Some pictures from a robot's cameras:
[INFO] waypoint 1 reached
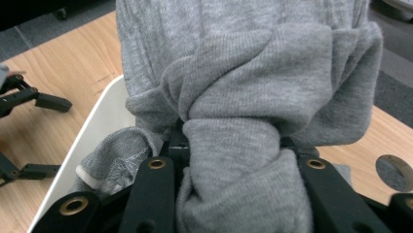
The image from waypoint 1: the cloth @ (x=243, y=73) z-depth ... 6.7 centimeters
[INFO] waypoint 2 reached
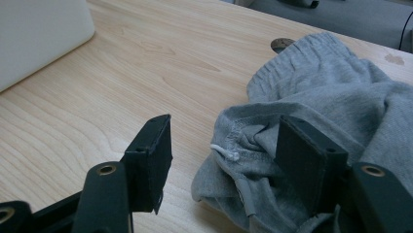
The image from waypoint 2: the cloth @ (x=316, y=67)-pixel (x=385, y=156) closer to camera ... pixel (x=385, y=156)
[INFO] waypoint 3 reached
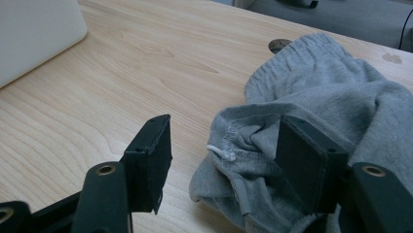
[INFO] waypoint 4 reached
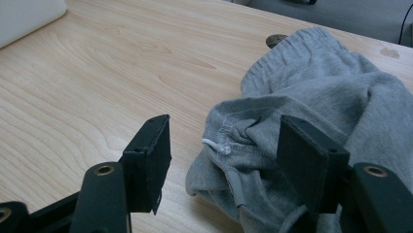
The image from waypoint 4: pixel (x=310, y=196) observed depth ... 7.6 centimeters
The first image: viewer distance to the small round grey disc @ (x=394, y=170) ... 28.6 centimeters
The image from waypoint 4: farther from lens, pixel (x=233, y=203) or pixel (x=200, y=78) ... pixel (x=200, y=78)
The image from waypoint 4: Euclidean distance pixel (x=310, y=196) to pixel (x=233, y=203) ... 7.7 centimeters
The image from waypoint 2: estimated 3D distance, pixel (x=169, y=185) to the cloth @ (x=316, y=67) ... 15.9 centimeters
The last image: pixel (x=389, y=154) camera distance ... 8.9 centimeters
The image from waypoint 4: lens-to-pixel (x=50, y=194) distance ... 18.3 centimeters
